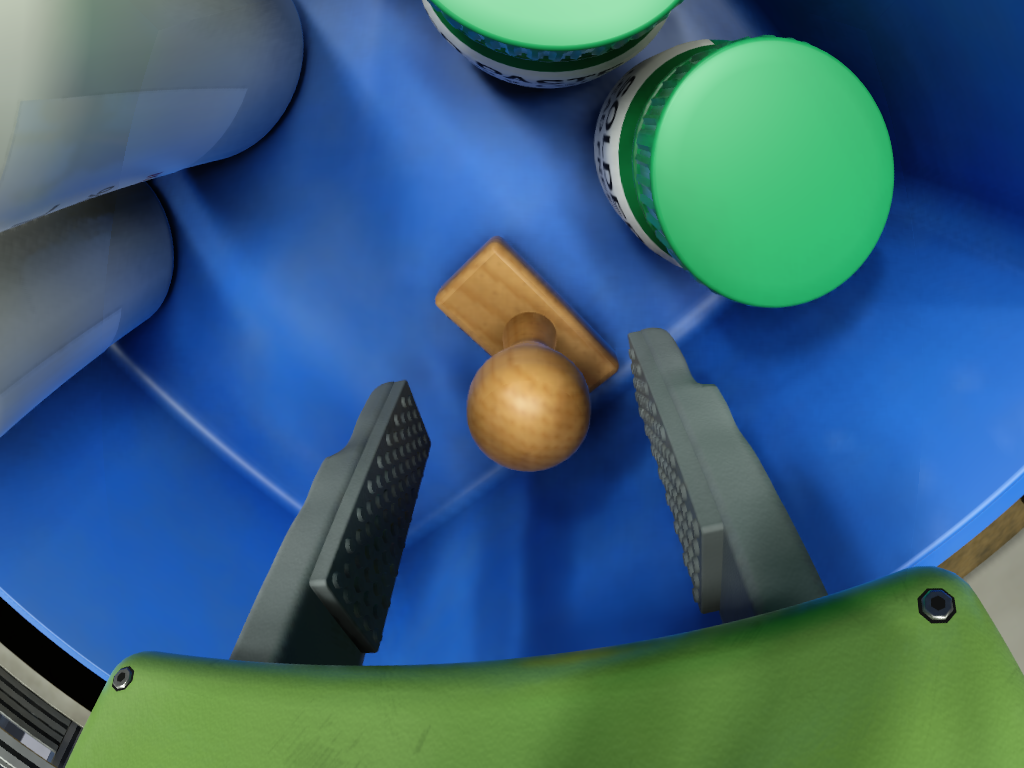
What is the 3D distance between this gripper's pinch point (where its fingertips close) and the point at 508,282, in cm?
3.4

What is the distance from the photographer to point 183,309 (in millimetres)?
188

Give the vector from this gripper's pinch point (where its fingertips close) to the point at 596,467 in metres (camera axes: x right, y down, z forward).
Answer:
(0.026, 0.031, 0.031)

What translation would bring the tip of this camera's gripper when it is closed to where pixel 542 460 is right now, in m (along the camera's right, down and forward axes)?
(0.004, 0.020, -0.022)

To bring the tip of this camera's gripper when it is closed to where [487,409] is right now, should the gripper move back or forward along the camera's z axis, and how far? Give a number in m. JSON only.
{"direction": "back", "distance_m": 0.026}

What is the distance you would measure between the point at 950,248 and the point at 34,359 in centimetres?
26.5

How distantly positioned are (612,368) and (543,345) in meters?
0.046

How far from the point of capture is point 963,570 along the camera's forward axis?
1.441 m

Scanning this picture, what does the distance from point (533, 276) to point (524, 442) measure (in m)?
0.065

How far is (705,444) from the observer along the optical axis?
8.3 centimetres

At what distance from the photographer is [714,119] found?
3.43 inches

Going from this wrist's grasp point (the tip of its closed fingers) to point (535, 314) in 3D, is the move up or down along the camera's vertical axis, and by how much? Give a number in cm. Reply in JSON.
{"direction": "up", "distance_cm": 2.0}

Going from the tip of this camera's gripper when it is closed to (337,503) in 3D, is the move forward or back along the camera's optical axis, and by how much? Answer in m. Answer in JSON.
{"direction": "back", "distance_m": 0.051}

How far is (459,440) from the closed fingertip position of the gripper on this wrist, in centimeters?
7.7

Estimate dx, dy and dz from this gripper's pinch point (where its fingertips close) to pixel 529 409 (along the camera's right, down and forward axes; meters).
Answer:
(0.001, 0.008, -0.029)

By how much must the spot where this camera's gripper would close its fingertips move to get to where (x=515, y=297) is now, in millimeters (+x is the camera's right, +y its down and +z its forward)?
(-2, -25, 18)

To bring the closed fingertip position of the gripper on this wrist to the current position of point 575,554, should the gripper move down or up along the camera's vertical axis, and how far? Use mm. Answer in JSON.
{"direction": "down", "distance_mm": 55}

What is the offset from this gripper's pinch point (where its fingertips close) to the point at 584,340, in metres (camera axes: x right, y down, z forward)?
(0.021, -0.012, 0.025)

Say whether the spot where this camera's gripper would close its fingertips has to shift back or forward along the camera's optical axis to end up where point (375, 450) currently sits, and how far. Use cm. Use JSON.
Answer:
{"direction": "back", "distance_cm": 3.6}

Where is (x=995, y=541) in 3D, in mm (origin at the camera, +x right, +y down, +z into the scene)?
(1906, 621, 1368)
